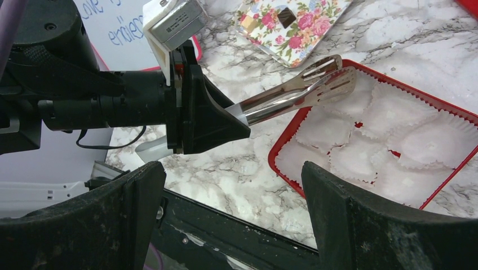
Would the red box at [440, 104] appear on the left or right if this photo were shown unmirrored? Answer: Right.
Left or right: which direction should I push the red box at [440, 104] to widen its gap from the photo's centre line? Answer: Right.
